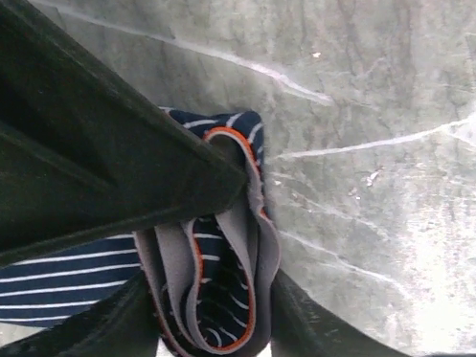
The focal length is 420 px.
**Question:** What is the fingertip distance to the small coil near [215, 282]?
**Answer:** I estimate 0.6 cm.

